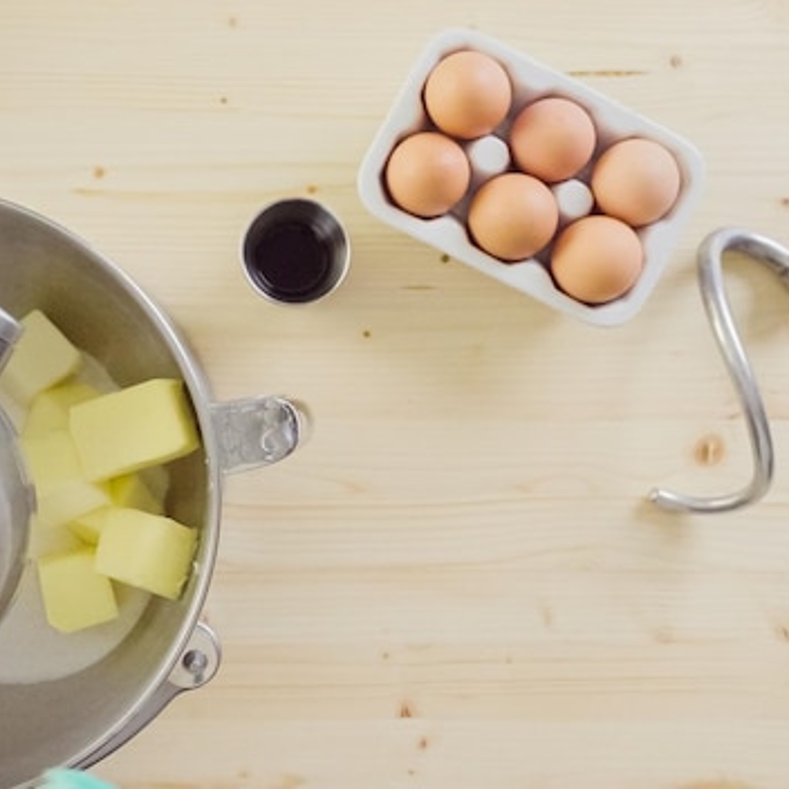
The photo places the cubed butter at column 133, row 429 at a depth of 0.951 m.
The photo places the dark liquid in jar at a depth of 1.037 m.
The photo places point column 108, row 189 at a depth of 1.026 m.
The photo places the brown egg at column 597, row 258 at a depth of 0.958 m.
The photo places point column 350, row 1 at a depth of 1.030 m.
